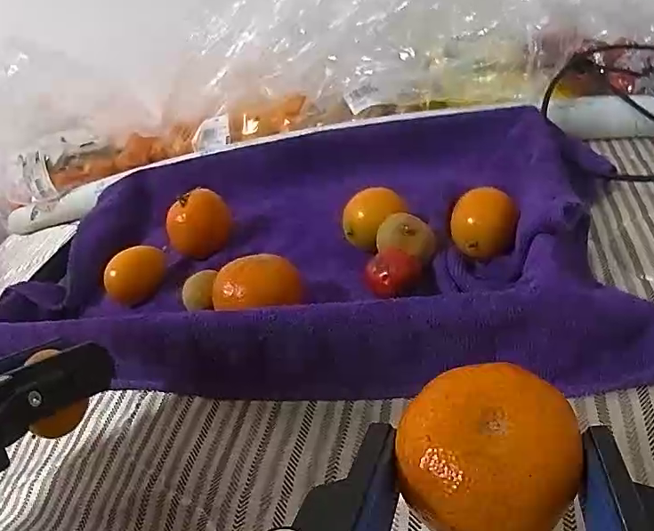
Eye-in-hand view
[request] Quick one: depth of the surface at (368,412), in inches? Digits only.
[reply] 8.0
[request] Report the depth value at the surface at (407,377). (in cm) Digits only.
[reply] 19.8
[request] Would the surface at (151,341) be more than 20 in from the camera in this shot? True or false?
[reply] False.
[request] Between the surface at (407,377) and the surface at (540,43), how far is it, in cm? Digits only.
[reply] 29.5
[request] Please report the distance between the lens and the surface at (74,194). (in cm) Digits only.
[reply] 52.7
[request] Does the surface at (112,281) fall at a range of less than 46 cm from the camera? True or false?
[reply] True.
